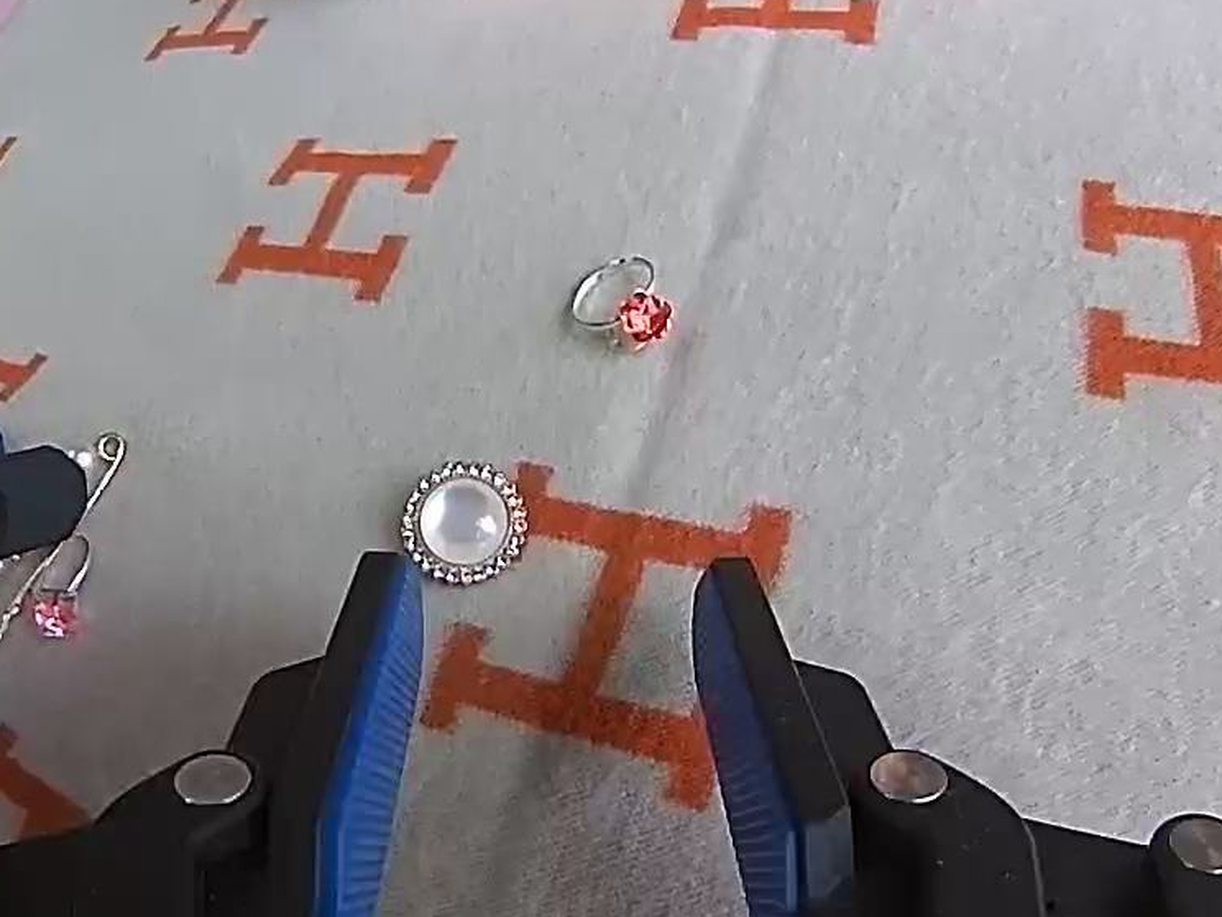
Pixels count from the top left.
### Jaw opening for the round pearl brooch at column 463, row 520 (metres)?
0.020m

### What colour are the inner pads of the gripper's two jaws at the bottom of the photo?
The inner pads of the gripper's jaws are blue.

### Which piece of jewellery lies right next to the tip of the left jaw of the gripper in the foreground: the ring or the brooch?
Brooch

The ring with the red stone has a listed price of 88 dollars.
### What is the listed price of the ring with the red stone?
The listed price of the ring is 88 dollars.

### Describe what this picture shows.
A gripper with two open jaws reaches over a pale cloth printed with orange letter H shapes, where a ring with a red stone, a round pearly ornament edged with sparkling stones and, at the left, a metal pin with a pink stone nearby can be seen.

